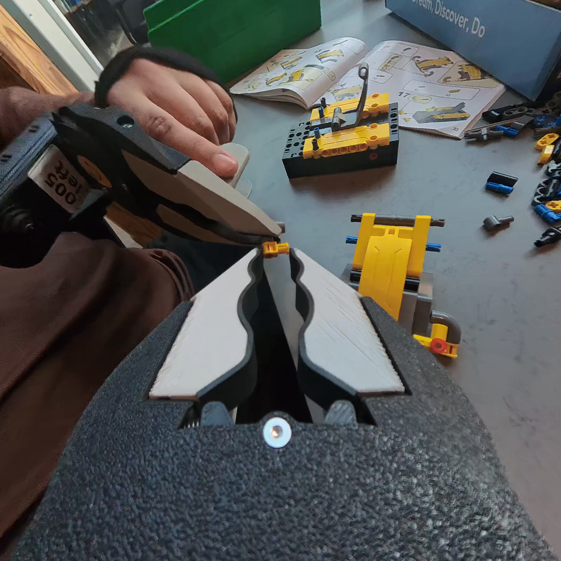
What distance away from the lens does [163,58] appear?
16.0 centimetres

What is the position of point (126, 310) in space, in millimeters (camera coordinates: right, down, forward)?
(-150, 30, 239)

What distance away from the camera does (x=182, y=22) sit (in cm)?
34.8

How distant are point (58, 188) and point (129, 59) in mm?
97

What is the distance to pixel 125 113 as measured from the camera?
131 mm

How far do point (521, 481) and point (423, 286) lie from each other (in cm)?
9.8

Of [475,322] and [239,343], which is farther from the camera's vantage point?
[475,322]

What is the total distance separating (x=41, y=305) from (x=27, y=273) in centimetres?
3.0

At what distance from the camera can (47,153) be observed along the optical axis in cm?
15.7

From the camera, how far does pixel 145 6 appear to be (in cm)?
229.9

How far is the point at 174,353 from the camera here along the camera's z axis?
0.241 feet

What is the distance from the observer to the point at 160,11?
46.3 centimetres

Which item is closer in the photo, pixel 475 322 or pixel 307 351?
pixel 307 351

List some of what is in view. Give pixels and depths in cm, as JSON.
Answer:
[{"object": "green box", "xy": [234, 25], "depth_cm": 37.4}, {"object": "grey desk", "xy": [461, 268], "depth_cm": 16.4}, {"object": "open instruction booklet", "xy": [398, 76], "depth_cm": 27.4}, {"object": "blue box", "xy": [477, 28], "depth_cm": 23.2}]

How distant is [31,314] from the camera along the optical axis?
186mm

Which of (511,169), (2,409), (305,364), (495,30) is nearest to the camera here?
(305,364)

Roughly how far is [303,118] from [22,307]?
340mm

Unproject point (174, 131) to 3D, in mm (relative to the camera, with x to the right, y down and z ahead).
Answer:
(-63, -89, 145)
